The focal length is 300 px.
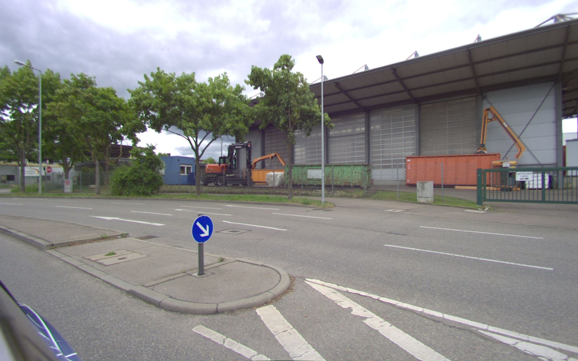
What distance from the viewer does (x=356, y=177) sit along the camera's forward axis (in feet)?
71.8

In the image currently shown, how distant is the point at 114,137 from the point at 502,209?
2745 cm

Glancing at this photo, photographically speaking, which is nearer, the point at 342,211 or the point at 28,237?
the point at 28,237

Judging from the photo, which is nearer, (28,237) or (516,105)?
(28,237)

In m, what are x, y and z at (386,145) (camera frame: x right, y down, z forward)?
(10.35, -3.33, 30.38)

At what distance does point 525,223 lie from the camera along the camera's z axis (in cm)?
975

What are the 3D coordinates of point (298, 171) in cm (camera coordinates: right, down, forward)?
(110, -67, 2419)

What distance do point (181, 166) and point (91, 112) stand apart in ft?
32.2

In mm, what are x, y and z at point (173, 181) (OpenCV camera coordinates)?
(-11652, 239, 31463)

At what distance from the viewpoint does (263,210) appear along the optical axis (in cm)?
1551

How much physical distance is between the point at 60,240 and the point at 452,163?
25067mm

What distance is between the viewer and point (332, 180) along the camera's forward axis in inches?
893

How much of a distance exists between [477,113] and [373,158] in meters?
9.80

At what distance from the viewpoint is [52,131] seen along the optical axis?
93.1 feet

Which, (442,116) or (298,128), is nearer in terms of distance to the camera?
(298,128)

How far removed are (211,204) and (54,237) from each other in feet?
38.4

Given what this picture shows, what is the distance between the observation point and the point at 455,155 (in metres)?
26.6

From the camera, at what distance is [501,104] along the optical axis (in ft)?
80.4

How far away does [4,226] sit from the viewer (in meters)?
9.14

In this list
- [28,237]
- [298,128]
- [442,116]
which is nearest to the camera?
[28,237]

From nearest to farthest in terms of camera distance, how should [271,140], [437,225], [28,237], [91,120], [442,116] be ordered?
1. [28,237]
2. [437,225]
3. [91,120]
4. [442,116]
5. [271,140]

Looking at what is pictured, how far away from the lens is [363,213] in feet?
44.3

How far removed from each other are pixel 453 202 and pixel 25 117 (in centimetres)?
4049
